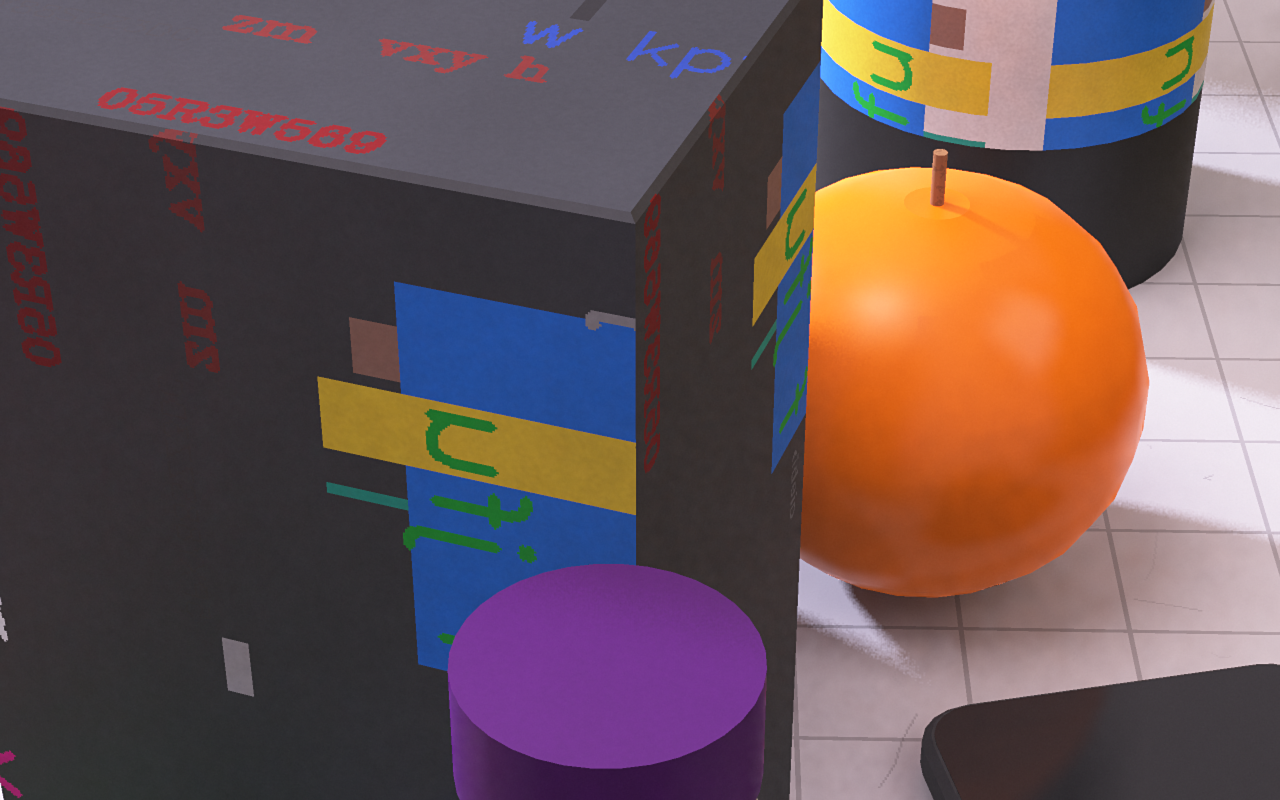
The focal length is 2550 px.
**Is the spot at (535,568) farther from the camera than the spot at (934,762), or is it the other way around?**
The spot at (934,762)

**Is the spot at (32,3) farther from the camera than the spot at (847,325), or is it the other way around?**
The spot at (847,325)

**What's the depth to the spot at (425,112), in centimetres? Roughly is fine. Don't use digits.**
Twenty-eight centimetres

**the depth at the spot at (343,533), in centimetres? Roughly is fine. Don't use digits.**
Thirty centimetres

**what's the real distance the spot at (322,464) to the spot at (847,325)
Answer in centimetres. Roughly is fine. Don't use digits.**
Seventeen centimetres

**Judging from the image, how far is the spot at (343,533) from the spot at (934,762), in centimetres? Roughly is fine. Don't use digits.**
Seventeen centimetres

